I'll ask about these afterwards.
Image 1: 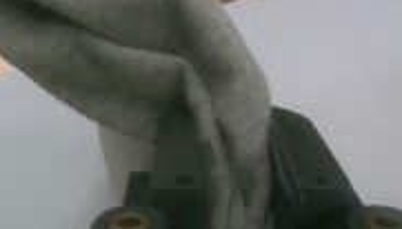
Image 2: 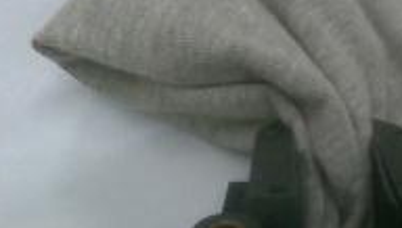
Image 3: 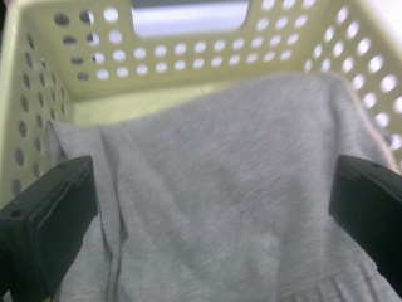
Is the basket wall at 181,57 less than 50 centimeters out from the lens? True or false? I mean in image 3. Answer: true
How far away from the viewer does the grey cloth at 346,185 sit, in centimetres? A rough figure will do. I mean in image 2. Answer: around 8 centimeters
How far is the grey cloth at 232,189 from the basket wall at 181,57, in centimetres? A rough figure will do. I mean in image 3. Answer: around 11 centimeters
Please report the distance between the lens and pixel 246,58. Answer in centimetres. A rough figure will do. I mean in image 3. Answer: around 22 centimeters
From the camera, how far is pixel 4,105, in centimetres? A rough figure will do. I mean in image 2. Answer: around 12 centimeters
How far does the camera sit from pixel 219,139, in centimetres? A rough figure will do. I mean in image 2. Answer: around 9 centimeters
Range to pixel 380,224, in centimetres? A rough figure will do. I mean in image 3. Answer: around 8 centimeters
